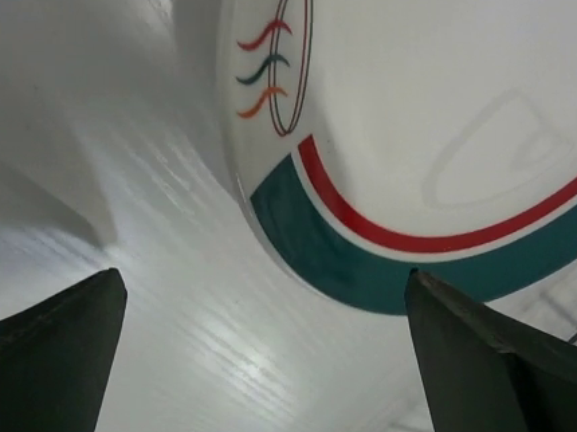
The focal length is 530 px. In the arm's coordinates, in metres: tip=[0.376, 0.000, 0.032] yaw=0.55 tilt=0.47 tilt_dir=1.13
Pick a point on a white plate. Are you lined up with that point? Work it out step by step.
White plate: pixel (463, 81)
Spot straight below the gripper: (234, 236)
Gap right in the picture ≈ 0.075 m
Gap up in the picture ≈ 0.042 m
Picture right, in the arm's axes = (cos(yaw), sin(yaw)) = (cos(0.55), sin(0.55)) = (0.853, 0.523)
Picture up, in the arm's axes = (-sin(yaw), cos(yaw)) = (-0.523, 0.853)
Move = gap right * picture right + gap up * picture up = 0.075 * (0.853, 0.523) + 0.042 * (-0.523, 0.853) = (0.042, 0.075) m
Target = tip + move = (0.376, 0.000) + (0.042, 0.075) = (0.418, 0.075) m
Length of the move = sqrt(0.042^2 + 0.075^2) = 0.086 m
Lined up (within 0.02 m)? 0.086 >= 0.02, so no
